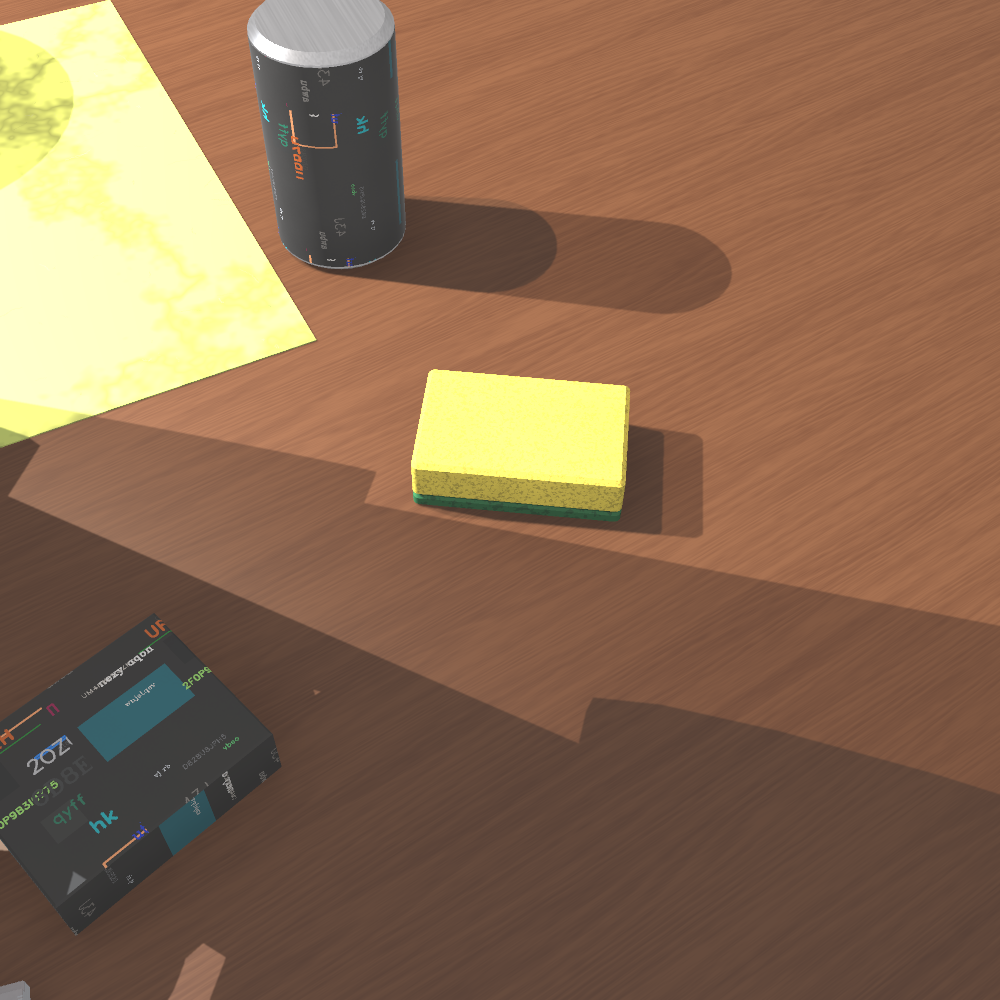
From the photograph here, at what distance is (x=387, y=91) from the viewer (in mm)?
559

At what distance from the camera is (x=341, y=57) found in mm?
531

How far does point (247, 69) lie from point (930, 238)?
0.408 metres

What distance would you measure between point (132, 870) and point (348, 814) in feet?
0.249

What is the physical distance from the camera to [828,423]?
22.19 inches

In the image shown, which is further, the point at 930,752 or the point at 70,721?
the point at 930,752

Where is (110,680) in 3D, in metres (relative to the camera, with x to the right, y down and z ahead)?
(-0.141, 0.065, 0.443)

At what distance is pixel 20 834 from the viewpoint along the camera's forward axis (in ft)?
1.333

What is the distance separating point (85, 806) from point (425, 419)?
20.8cm

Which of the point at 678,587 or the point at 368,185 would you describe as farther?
the point at 368,185

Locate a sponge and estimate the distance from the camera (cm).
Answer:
(522, 445), 51.7 cm

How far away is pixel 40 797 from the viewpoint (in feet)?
1.360

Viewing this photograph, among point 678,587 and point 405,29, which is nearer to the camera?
point 678,587

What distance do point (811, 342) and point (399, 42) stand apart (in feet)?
1.106

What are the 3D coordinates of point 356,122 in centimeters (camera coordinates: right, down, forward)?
(-6.5, -17.2, 55.6)

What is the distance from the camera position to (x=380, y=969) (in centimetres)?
40.8

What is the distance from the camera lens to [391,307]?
23.91 inches

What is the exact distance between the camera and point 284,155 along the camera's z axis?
1.880 ft
